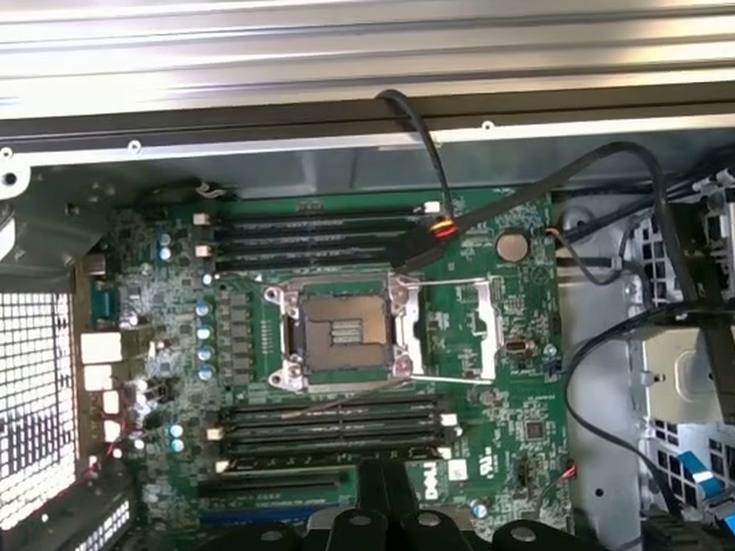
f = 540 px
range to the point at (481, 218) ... 23 cm.
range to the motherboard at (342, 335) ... 36 cm.
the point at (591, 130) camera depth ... 22 cm.
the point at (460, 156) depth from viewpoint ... 25 cm.
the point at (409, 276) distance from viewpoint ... 36 cm.
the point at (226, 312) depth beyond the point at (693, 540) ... 6 cm.
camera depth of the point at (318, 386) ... 35 cm.
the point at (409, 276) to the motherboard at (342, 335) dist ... 6 cm.
